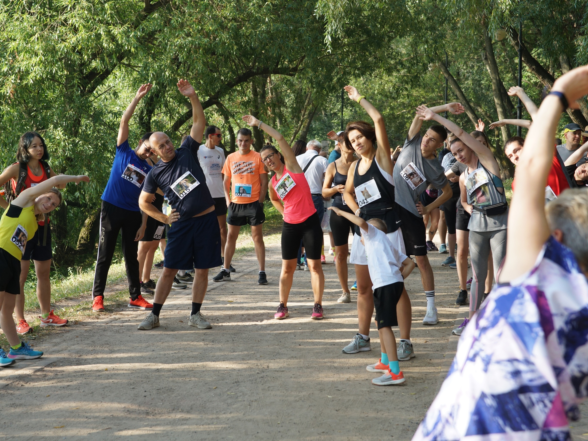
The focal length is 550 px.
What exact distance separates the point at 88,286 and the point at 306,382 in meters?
4.74

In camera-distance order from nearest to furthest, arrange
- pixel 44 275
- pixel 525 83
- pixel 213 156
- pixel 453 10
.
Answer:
pixel 44 275
pixel 213 156
pixel 453 10
pixel 525 83

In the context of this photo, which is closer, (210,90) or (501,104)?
(210,90)

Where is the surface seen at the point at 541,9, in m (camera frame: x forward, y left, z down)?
(12.77, -5.67, -4.85)

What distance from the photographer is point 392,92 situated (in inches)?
1051

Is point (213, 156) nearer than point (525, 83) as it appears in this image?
Yes

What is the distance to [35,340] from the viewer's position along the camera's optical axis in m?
5.45

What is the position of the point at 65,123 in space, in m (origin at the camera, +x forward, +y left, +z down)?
(11.67, 4.89, -2.09)

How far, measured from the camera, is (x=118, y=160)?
22.1 ft

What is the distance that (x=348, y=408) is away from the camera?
12.7 ft

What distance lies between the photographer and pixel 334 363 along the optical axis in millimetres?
4827

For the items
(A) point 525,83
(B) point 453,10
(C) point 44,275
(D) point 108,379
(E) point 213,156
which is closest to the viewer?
(D) point 108,379

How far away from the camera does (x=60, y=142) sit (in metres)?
11.5

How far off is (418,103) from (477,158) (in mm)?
30805

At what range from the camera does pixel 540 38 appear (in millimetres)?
14499

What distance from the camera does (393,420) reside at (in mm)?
3652

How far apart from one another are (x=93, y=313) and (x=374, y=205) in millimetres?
3714

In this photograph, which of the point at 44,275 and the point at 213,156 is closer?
the point at 44,275

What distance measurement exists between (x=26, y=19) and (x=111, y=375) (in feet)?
29.8

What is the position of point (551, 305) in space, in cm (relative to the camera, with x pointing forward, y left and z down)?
(158, -73, 24)

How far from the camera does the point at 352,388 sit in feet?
13.9

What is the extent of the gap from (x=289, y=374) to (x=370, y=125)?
2318 mm

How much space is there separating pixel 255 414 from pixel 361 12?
12554mm
